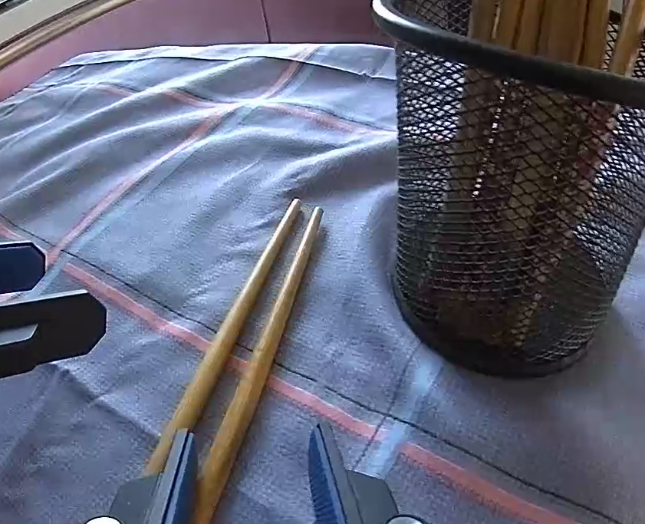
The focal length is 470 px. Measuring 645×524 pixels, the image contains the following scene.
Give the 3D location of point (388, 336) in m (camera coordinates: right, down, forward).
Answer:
(0.021, 0.023, 0.147)

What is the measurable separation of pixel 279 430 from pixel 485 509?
6.3 cm

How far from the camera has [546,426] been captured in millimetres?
120

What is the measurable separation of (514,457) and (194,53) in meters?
0.36

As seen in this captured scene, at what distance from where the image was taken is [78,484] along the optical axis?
11.6 centimetres

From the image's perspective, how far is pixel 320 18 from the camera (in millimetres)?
1217

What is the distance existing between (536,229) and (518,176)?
0.01m

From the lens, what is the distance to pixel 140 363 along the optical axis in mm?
148

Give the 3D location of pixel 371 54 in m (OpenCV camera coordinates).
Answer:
(0.038, -0.145, 0.305)

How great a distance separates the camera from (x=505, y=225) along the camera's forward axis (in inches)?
4.17

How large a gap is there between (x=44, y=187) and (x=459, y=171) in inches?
9.05

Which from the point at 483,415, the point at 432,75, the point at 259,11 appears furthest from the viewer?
the point at 259,11

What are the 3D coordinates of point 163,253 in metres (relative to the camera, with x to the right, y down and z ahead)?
(-0.065, -0.004, 0.186)

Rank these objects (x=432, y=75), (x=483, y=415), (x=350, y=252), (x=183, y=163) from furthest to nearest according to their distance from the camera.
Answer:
(x=183, y=163)
(x=350, y=252)
(x=483, y=415)
(x=432, y=75)

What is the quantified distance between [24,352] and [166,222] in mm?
114

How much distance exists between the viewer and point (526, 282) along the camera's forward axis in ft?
0.37

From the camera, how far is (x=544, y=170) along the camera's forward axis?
91mm

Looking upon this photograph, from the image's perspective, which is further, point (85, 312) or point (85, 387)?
point (85, 387)

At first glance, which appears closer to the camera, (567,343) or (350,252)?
(567,343)

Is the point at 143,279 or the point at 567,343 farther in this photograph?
the point at 143,279

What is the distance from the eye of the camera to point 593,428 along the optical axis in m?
0.12

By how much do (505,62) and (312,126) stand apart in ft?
0.59

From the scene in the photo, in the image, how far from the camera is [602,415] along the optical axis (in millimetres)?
121
